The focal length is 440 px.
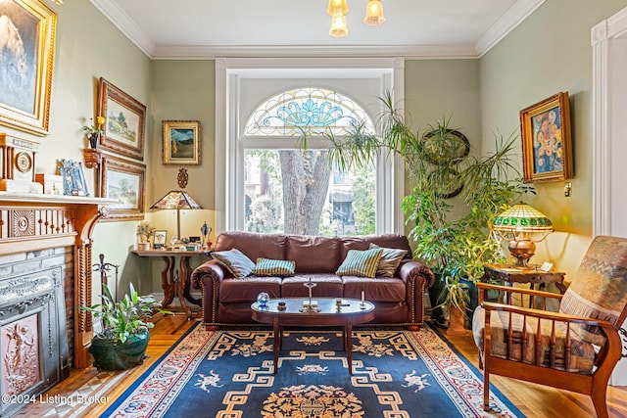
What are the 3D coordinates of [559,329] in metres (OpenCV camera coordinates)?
(1.45, 0.71, 2.56)

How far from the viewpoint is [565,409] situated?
257 centimetres

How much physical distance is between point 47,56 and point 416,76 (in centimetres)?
374

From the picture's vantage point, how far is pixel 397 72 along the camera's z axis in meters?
5.11

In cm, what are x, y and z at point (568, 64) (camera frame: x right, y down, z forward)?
(197, -112, 336)

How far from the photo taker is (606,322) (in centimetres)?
231

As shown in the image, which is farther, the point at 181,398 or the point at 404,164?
the point at 404,164

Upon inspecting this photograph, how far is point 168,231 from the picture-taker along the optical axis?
199 inches

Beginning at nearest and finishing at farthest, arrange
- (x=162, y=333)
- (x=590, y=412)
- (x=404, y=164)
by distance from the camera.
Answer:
(x=590, y=412), (x=162, y=333), (x=404, y=164)

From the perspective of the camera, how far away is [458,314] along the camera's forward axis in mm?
4098

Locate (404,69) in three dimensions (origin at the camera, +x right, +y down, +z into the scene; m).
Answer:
(1.06, -1.63, 5.11)

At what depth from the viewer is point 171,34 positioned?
15.5ft

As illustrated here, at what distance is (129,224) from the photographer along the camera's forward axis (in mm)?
4555

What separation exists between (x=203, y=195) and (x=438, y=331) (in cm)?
297

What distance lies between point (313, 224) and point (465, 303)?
208 centimetres

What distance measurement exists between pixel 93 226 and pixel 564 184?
3669 millimetres

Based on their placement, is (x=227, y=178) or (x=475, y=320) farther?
(x=227, y=178)

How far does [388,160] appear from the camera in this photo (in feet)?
17.3

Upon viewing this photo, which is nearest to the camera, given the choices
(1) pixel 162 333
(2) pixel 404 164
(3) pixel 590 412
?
(3) pixel 590 412

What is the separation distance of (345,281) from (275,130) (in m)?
2.22

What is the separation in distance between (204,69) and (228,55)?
34 cm

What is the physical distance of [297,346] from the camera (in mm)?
3684
